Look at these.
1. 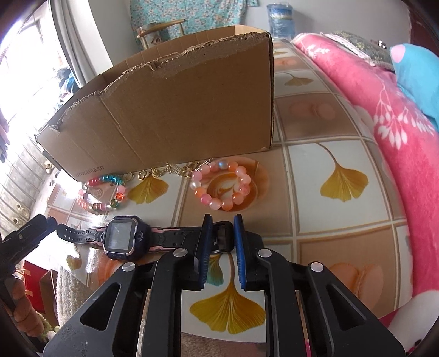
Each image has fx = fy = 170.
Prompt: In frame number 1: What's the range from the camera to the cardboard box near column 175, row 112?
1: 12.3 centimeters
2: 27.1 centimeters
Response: 1

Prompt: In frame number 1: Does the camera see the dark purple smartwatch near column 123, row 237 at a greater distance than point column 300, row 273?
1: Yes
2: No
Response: 1

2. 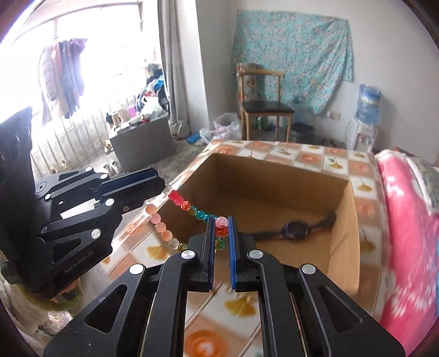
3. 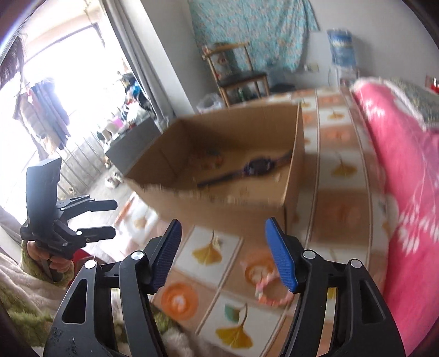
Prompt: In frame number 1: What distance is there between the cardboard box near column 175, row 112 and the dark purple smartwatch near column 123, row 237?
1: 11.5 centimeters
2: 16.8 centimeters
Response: 1

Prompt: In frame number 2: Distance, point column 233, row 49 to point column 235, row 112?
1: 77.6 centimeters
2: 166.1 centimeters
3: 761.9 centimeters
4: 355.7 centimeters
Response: 1

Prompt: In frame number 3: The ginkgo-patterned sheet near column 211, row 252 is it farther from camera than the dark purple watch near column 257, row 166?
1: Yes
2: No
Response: 2

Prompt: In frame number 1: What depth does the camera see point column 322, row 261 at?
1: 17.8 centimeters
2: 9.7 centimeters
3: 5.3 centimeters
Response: 2

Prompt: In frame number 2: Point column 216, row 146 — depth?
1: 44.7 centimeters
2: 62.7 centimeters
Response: 2

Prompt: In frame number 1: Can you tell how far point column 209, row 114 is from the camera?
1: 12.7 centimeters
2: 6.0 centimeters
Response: 1

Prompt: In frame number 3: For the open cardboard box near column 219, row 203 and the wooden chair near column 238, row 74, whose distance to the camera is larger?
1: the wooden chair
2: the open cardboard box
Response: 1

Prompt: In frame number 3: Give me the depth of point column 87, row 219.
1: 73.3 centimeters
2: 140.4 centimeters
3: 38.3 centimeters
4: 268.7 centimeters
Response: 2

